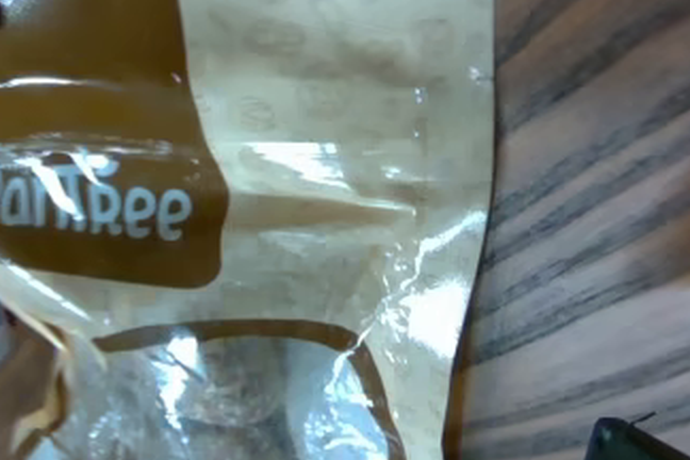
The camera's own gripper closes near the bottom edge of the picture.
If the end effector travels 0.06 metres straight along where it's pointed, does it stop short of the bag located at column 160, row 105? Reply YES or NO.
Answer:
NO
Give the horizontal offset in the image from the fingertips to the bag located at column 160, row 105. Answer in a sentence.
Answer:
With respect to the gripper tips, the lateral displacement of the bag located at column 160, row 105 is 0.015 metres to the left.
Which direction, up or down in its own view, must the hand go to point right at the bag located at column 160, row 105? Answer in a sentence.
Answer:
In the wrist camera frame, the gripper points at the bag located at column 160, row 105 by going up.
